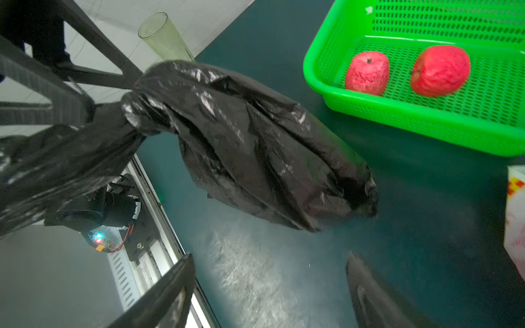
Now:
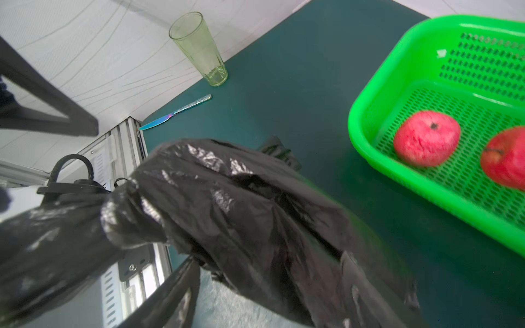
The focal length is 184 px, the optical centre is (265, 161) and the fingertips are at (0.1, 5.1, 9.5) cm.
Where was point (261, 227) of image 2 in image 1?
[240, 120]
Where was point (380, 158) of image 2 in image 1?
[330, 89]
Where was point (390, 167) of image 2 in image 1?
[339, 93]
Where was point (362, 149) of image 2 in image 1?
[316, 86]
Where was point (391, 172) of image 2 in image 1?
[340, 98]
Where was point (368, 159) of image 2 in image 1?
[322, 93]
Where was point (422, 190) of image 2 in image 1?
[364, 103]
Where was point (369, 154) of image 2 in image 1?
[321, 88]
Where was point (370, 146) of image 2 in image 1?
[322, 82]
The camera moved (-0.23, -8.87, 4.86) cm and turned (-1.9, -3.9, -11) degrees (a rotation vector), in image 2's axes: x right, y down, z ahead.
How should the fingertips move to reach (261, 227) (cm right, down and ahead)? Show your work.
Same point in image 1: (240, 120)
Lens distortion: small
With the camera's turn undone = (240, 120) rotated by (1.9, 3.9, 11) degrees = (261, 111)
Disparity in y = 111 - 227 = -116 px
Pixels from centre = 111 - 161 = -50 px
Depth = (focal length * move down - pixels from centre * move ahead) / disparity = (184 * (-8.87) - (-50) * 4.86) / (-116) = (-1632.08 - (-243)) / (-116) = -1389.08 / (-116) = 12.0 cm
Right of the camera: about -0.3 cm
Down from the camera: about 4.0 cm
Offset = (right, down, depth) - fingertips = (-0.3, 4.0, 12.0) - (0.1, 5.1, 9.5) = (-0.4, -1.1, 2.5) cm
Would the fingertips close on that exact spot? no
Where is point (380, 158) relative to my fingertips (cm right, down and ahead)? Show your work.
Same point in image 1: (330, 89)
Lens distortion: small, but non-square pixels can throw off triangulation
Depth by eye: about 23.4 cm
Right of the camera = (x - centre x) * depth / focal length = (380 - 265) * 23.4 / 184 = 14.6 cm
Down from the camera = (y - centre y) * depth / focal length = (158 - 161) * 23.4 / 184 = -0.4 cm
Offset = (right, down, depth) - fingertips = (14.6, -0.4, 23.4) - (0.1, 5.1, 9.5) = (14.5, -5.5, 13.9) cm
Would the fingertips close on that exact spot? no
